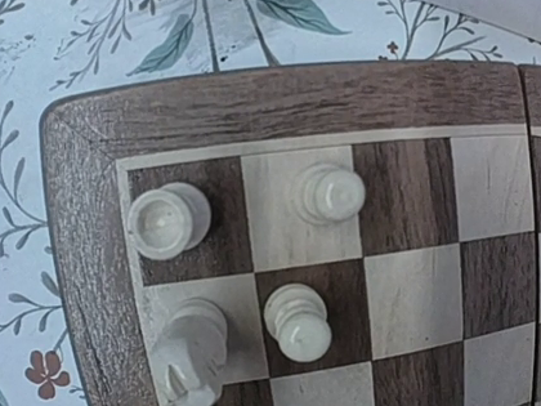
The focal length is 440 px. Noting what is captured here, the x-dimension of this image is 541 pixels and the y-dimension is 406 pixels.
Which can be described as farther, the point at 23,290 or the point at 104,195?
the point at 23,290

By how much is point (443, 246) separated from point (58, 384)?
5.38 inches

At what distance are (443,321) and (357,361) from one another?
0.093ft

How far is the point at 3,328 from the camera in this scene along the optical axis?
5.23 inches

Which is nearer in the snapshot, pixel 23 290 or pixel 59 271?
pixel 59 271

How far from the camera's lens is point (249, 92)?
11.3 centimetres

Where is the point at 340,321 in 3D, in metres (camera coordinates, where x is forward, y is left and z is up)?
(0.117, -0.019, -0.033)

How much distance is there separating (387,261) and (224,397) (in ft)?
0.196

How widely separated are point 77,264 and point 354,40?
11.1 cm

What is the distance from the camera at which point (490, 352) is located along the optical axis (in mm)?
120

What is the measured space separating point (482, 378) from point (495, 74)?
96mm

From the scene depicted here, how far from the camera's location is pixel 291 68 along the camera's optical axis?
11.4 cm

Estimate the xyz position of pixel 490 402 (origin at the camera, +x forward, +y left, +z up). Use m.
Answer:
(0.121, -0.071, -0.065)

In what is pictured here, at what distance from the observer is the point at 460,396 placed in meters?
0.120

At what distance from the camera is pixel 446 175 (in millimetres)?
118

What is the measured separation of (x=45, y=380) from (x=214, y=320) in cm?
8.1

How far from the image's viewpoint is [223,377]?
115mm

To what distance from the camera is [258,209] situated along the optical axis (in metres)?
0.114

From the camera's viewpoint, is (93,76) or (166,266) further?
(93,76)

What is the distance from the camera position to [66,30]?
0.435ft

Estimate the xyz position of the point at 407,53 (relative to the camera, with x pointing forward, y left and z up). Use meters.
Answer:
(0.142, -0.046, 0.053)
